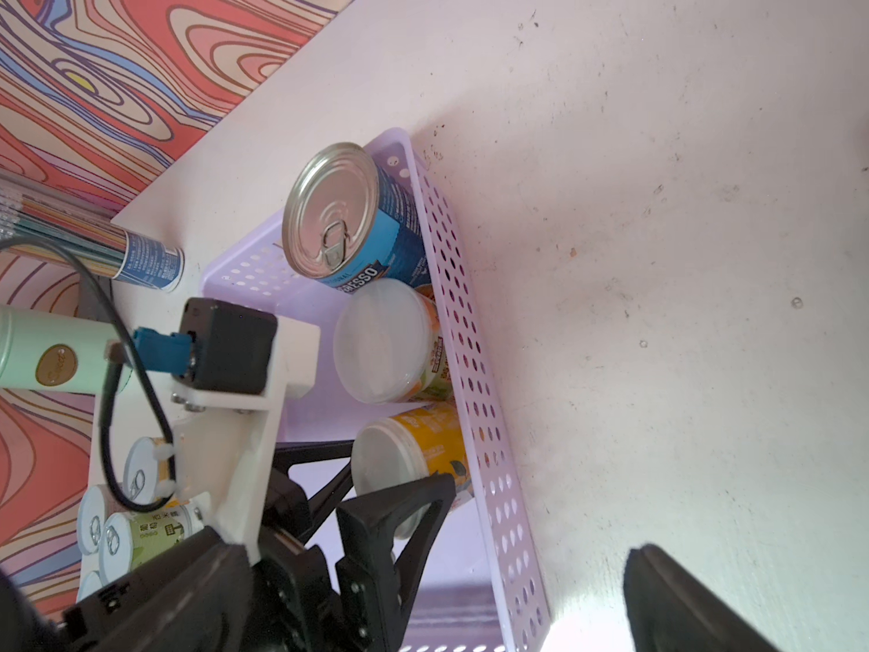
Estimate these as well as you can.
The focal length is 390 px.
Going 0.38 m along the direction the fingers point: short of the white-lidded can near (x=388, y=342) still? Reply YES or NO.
NO
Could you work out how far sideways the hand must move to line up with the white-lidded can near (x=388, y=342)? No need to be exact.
0.04 m to the left to line up with the white-lidded can near (x=388, y=342).
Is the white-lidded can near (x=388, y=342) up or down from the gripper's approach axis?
For pointing at the white-lidded can near (x=388, y=342), the required vertical shift in the gripper's frame is down.
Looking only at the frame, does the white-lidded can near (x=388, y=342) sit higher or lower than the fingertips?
In the frame, the white-lidded can near (x=388, y=342) appears higher than the fingertips.
